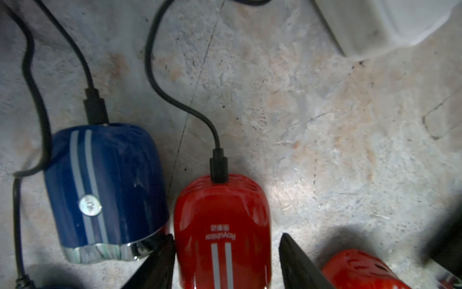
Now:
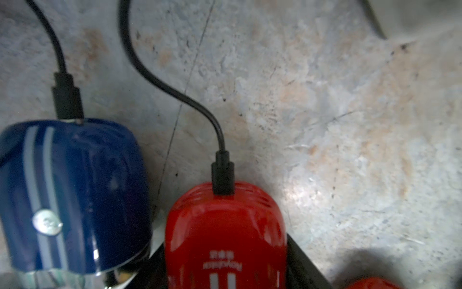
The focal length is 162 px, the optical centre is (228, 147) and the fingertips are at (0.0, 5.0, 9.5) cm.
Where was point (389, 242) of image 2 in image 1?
[362, 219]
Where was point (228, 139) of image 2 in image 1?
[228, 139]
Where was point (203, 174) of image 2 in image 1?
[208, 168]
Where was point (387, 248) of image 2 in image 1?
[361, 224]
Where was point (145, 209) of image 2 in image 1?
[162, 196]
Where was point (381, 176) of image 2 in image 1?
[351, 164]
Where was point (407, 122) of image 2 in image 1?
[368, 120]
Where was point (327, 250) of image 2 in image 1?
[312, 228]
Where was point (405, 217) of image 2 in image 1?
[373, 197]
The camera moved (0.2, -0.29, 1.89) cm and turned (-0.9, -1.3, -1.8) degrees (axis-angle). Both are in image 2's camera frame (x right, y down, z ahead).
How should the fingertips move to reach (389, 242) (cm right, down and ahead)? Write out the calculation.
In image 1: (362, 219)
Lens distortion: small
Without the rotation = (362, 219) rotated by (0.9, 1.3, 1.8) degrees = (365, 222)
Shift in x = 365 − 389 = -24 px
Pixels from centre = 365 − 228 = 137 px
Depth = (focal length × move right − pixels from centre × move ahead) ÷ shift = (162 × 0.2 − 137 × 1.89) ÷ (-24) = (32.4 − 258.93) ÷ (-24) = -226.53 ÷ (-24) = 9.4 cm
Right of the camera ≈ 9.4 cm
Down from the camera ≈ 5.2 cm
Offset = (right, down, depth) − fingertips = (9.4, 5.2, 9.4) − (0.0, 5.0, 9.5) = (9.4, 0.2, -0.1) cm
Between the fingers? no
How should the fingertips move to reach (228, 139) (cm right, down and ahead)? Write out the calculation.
In image 1: (228, 139)
Lens distortion: small
Without the rotation = (228, 139) rotated by (0.9, 1.3, 1.8) degrees = (232, 137)
Shift in x = 232 − 228 = 4 px, too small to triangulate
Estimated depth ≈ 8.3 cm
Right of the camera = (x − centre x) × depth ÷ focal length = (228 − 228) × 8.3 ÷ 162 = 0.0 cm
Down from the camera = (y − centre y) × depth ÷ focal length = (139 − 147) × 8.3 ÷ 162 = -0.4 cm
Offset = (right, down, depth) − fingertips = (0.0, -0.4, 8.3) − (0.0, 5.0, 9.5) = (0.0, -5.4, -1.2) cm
Between the fingers? no
